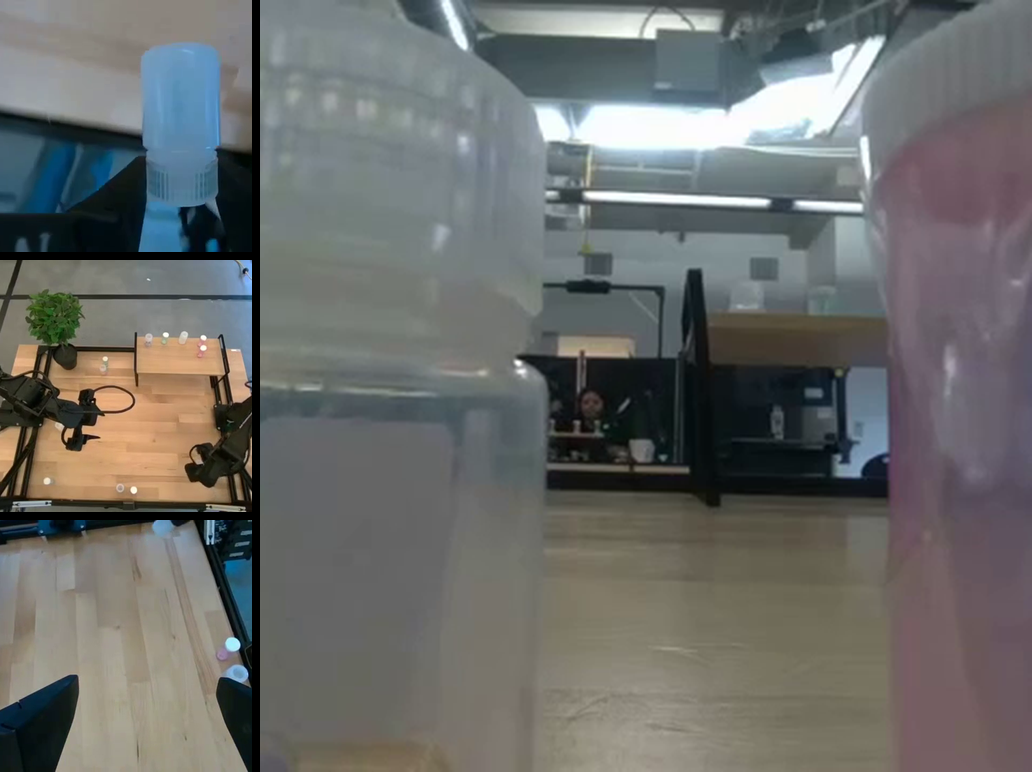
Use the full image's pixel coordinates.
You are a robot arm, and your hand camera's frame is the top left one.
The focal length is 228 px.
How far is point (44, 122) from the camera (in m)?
0.237
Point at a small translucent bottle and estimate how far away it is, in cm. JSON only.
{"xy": [180, 98], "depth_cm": 8.8}
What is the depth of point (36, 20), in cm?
16.9
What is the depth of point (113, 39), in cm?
17.8
